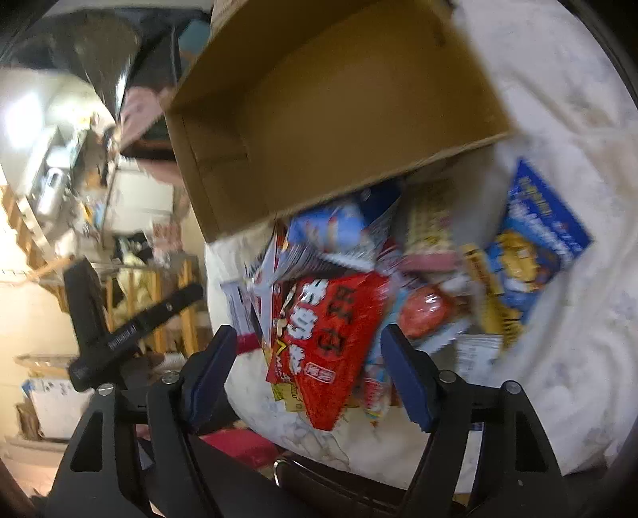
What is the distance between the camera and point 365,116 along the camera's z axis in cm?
18.8

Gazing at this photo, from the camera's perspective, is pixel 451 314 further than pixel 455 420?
Yes

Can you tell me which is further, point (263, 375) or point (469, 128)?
point (263, 375)

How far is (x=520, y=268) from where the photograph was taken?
4.04 inches

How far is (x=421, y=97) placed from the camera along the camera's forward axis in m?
0.15

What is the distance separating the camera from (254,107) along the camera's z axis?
0.848 feet

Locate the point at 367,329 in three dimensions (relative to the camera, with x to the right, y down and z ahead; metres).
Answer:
(0.037, 0.040, 0.147)

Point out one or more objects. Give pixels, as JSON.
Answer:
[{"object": "blue packet", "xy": [534, 239]}]

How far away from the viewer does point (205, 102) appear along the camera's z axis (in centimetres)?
23.1

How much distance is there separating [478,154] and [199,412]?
0.22 meters

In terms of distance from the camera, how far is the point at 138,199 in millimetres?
2061

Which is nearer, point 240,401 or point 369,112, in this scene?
point 369,112

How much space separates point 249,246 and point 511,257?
1.015ft

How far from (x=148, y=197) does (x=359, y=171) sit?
2681 millimetres

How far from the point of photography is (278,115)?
0.24 metres

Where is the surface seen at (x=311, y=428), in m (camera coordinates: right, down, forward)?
(0.003, 0.186, 0.235)

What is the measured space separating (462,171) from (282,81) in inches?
8.35

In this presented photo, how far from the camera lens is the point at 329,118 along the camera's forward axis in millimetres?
210
